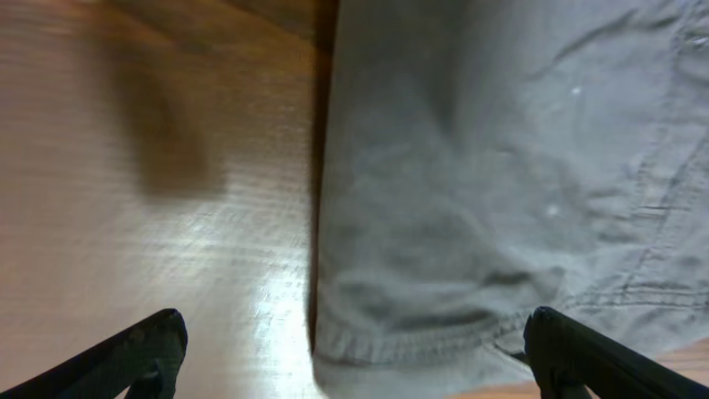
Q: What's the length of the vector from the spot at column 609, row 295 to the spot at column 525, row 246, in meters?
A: ~0.075 m
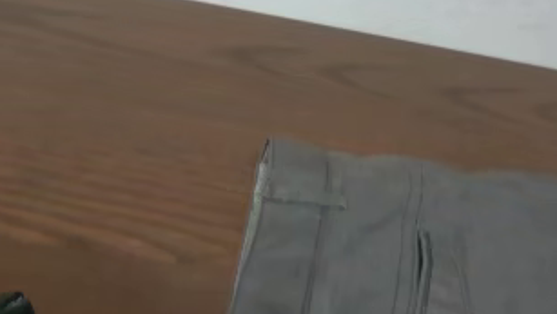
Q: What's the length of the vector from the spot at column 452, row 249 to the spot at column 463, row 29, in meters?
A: ~0.311 m
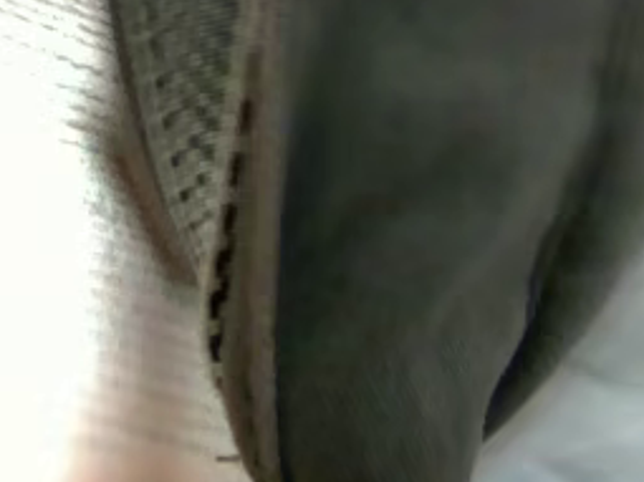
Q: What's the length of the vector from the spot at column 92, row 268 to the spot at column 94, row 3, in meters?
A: ~0.071 m
